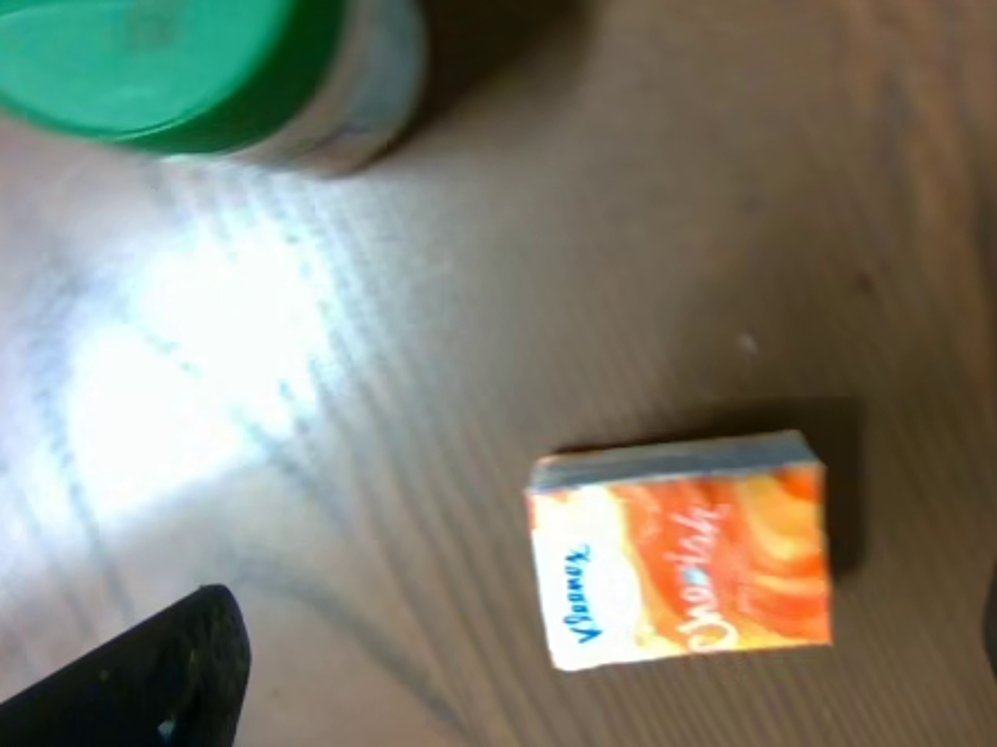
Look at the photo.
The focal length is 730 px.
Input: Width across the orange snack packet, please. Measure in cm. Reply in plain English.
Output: 7.0 centimeters wide.
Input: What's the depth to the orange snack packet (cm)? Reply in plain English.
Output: It's about 18.0 centimeters away.
